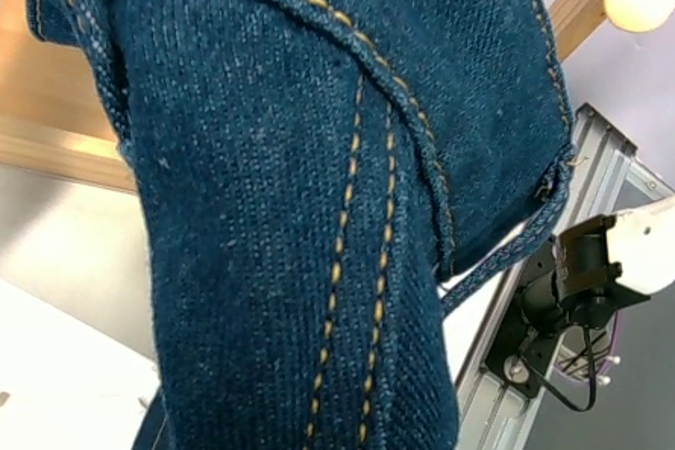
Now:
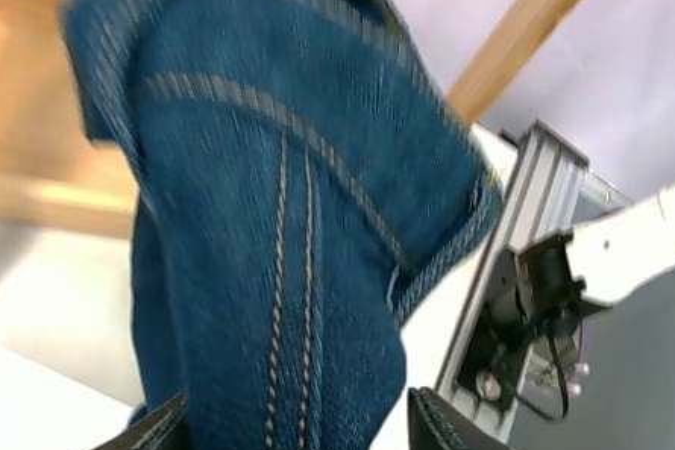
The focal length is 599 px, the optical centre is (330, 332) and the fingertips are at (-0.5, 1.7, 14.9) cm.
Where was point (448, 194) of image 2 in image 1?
[524, 180]
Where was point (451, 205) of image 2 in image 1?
[522, 193]
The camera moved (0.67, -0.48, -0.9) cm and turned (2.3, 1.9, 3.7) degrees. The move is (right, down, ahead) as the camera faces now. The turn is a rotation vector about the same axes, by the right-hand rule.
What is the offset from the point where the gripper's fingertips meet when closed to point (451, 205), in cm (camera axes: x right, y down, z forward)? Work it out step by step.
Same point in image 1: (522, 193)
Lens distortion: small
With the camera's turn undone = (522, 193) rotated by (-2.3, -1.9, -3.7) degrees = (490, 208)
Disparity in x = 490 − 451 = 39 px
Pixels from centre = 490 − 330 = 160 px
Depth = (focal length × move right − pixels from centre × move ahead) / disparity = (599 × 0.67 − 160 × (-0.9)) / 39 = (401.33 − (-144)) / 39 = 545.33 / 39 = 14.0 cm
Right of the camera = (x − centre x) × depth / focal length = (451 − 330) × 14.0 / 599 = 2.8 cm
Down from the camera = (y − centre y) × depth / focal length = (205 − 332) × 14.0 / 599 = -3.0 cm
From the fingertips = (right, down, depth) − fingertips = (2.8, -3.0, 14.0) − (-0.5, 1.7, 14.9) = (3.3, -4.7, -0.9) cm
Between the fingers? no
